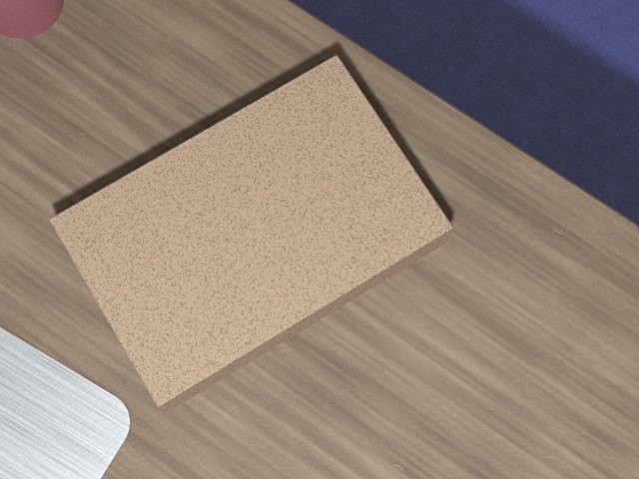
**Question:** What's the depth of the surface at column 223, row 337 in this frame? Use cm. Round it.
**Answer:** 56

**Question:** Estimate depth: the box at column 251, row 232. Use cm. Round it.
**Answer:** 58

**Question:** Check whether the distance from the camera to the surface at column 213, row 111 is below 80 cm.
**Answer:** Yes.

**Question:** For this image, determine the depth of the surface at column 371, row 233. Use cm. Round it.
**Answer:** 58

